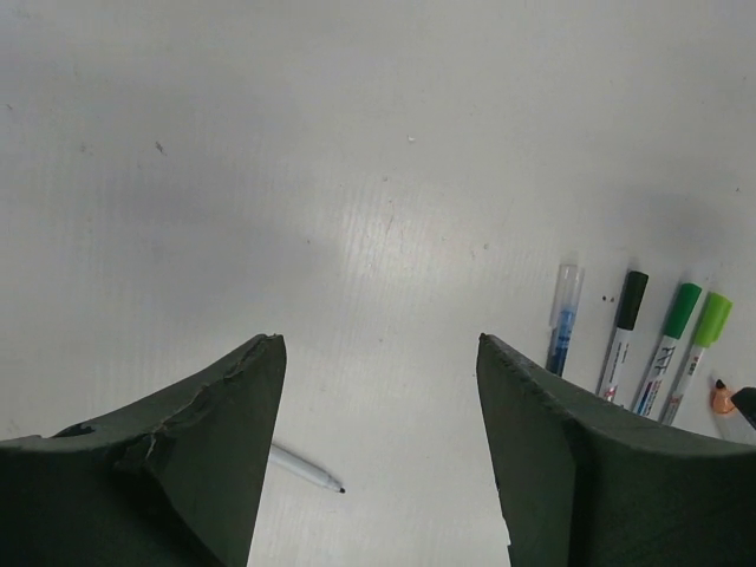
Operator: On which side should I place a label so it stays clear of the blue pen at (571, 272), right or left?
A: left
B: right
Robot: A
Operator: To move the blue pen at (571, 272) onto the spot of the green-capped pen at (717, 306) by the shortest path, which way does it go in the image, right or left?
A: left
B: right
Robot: B
